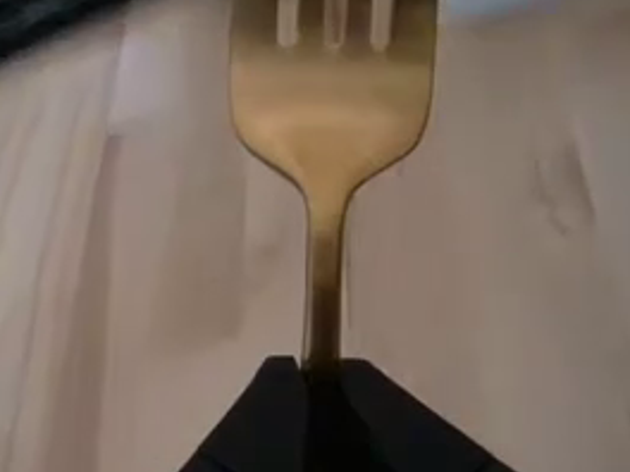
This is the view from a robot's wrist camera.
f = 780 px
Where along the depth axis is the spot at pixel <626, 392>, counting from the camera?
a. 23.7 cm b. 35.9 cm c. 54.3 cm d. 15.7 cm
a
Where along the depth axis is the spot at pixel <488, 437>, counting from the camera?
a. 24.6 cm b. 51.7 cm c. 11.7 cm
a
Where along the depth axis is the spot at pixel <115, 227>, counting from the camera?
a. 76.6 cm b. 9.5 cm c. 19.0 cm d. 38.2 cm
d
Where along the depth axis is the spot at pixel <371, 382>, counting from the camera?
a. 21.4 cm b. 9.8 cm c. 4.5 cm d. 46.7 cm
b
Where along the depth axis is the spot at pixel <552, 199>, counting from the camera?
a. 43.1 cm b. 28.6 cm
b
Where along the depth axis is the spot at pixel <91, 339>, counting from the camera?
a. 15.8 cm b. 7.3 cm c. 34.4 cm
c
